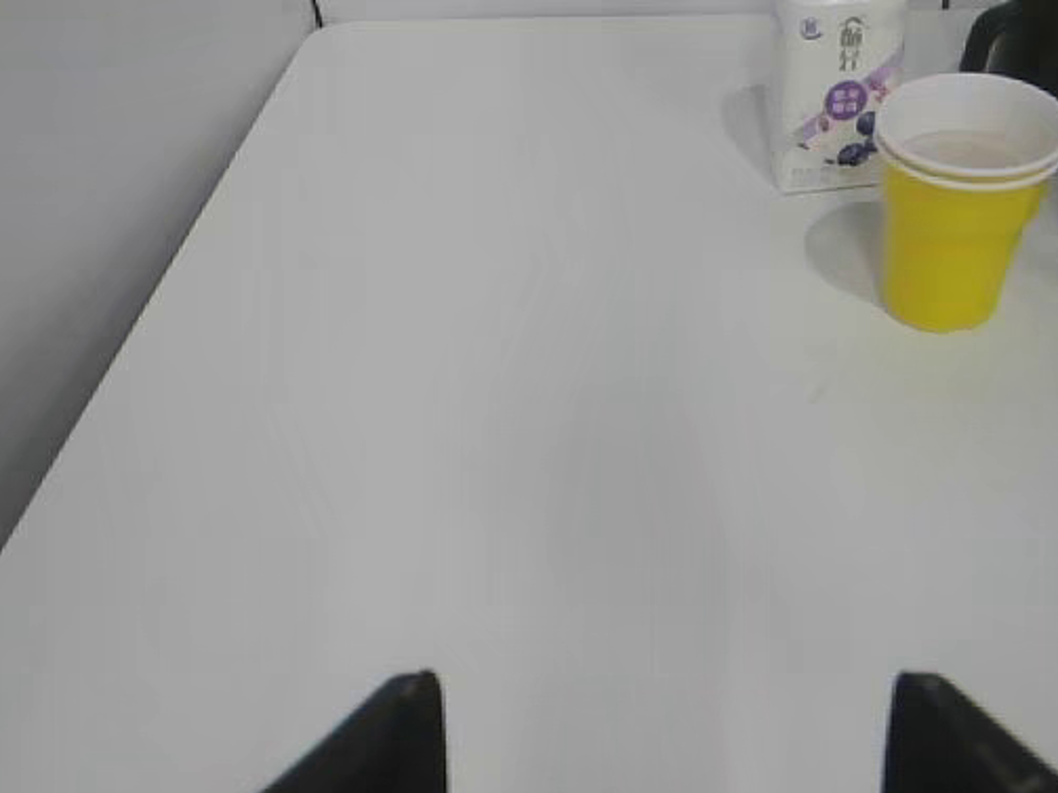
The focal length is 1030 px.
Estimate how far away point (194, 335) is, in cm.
45.9
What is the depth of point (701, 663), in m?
0.330
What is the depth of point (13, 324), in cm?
45.1
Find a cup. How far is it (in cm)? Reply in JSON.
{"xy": [974, 146], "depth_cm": 41.7}
